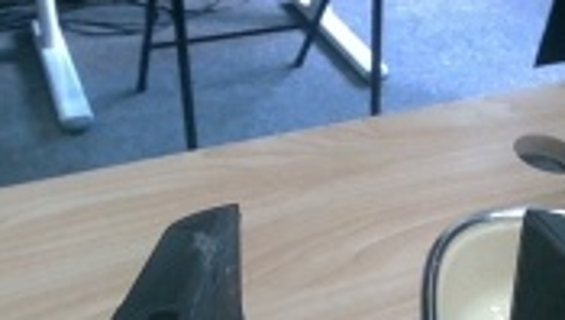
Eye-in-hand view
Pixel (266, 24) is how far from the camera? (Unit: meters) 1.998 m
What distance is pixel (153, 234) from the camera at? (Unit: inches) 15.8 in
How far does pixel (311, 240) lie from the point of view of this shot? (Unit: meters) 0.407 m
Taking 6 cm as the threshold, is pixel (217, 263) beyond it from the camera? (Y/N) Y
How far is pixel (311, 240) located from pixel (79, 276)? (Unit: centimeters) 13.1 cm
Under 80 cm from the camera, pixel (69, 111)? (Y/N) N
